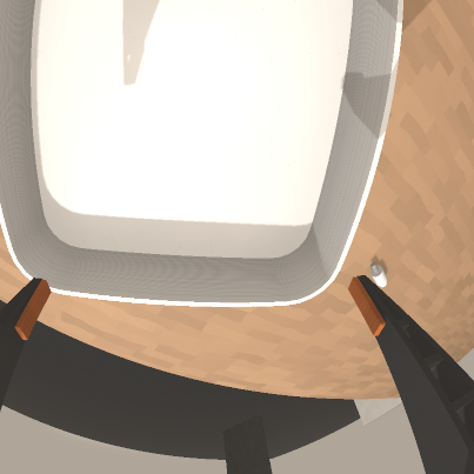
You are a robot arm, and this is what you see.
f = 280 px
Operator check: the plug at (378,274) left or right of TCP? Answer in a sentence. To bring the tool in line with the plug at (378,274), nudge it right.
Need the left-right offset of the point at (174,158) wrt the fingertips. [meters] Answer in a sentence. Seen from the wrist camera, the point at (174,158) is offset from the fingertips by 0.014 m left.
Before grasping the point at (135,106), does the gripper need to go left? Yes
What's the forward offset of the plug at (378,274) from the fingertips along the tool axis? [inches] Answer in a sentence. Ignoring sideways offset, the plug at (378,274) is ahead of the fingertips along the approach axis by 3.4 in.
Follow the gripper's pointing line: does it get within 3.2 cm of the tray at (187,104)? No
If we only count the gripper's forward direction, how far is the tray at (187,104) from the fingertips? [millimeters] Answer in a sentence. Counting only the direction the gripper points, the tray at (187,104) is ahead of the jaw tips by 92 mm.
